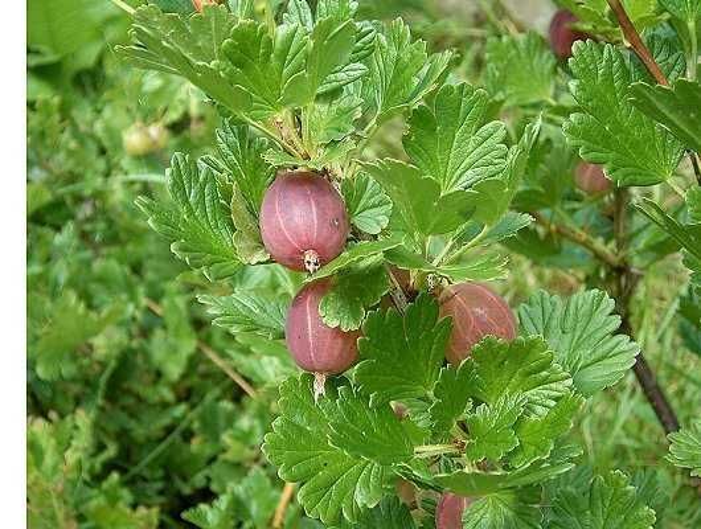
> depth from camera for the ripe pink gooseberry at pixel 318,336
Its depth is about 0.375 metres.
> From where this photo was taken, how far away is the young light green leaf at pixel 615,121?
Approximately 0.408 metres.
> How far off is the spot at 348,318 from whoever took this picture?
It's roughly 0.368 metres from the lens.
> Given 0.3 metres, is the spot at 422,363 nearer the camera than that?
No
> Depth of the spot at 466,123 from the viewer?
Roughly 0.379 metres from the viewpoint.
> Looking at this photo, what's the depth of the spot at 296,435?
Looks like 0.380 metres.
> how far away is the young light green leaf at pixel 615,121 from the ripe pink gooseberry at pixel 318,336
Somewhere around 0.090 metres.
